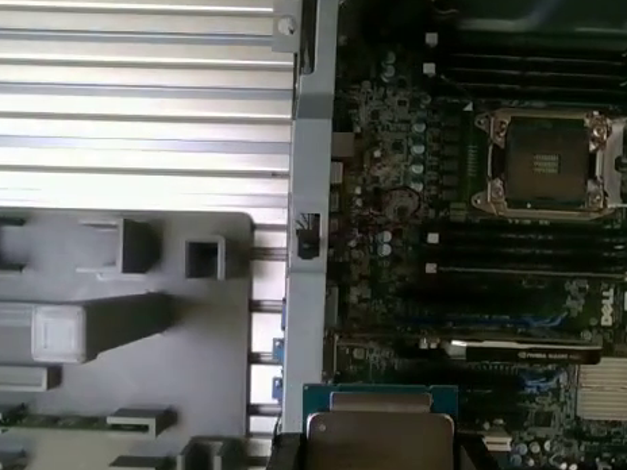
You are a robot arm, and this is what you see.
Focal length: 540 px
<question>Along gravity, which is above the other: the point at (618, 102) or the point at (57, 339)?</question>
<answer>The point at (57, 339).</answer>
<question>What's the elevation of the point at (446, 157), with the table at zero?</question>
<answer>2.4 centimeters.</answer>
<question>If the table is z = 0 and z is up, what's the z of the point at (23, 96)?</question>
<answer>0.0 centimeters.</answer>
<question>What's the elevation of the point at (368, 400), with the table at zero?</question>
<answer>23.8 centimeters.</answer>
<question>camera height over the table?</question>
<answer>39.7 centimeters.</answer>
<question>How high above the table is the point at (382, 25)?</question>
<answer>2.5 centimeters.</answer>
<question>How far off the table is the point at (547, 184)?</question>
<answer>2.0 centimeters.</answer>
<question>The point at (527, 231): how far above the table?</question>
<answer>1.9 centimeters.</answer>
